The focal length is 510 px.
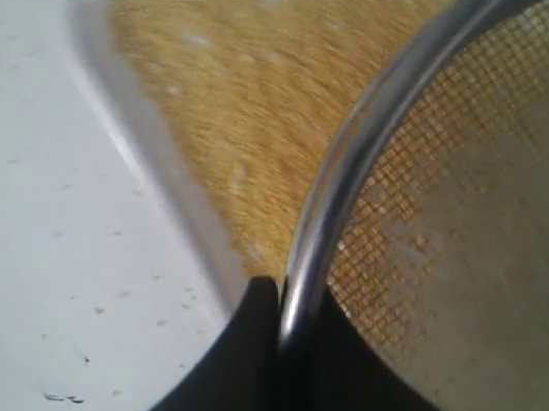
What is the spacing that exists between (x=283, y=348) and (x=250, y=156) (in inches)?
4.34

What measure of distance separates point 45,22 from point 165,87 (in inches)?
1.86

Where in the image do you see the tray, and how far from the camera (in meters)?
(115, 98), 0.185 meters

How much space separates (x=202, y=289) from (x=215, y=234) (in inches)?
0.87

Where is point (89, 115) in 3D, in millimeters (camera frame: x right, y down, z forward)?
(-67, -33, 187)

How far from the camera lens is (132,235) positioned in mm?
193

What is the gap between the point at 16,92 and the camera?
183mm

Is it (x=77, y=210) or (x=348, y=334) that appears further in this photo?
(x=77, y=210)

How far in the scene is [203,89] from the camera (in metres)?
0.188

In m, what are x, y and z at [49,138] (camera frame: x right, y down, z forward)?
(-0.081, -0.024, 0.186)

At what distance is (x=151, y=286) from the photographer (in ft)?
0.644

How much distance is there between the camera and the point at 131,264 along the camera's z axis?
0.194 m

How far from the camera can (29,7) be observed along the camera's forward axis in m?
0.180

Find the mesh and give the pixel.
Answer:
(458, 159)

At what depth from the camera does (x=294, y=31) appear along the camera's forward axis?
0.189m

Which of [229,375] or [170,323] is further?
[170,323]

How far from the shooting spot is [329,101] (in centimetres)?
19.3
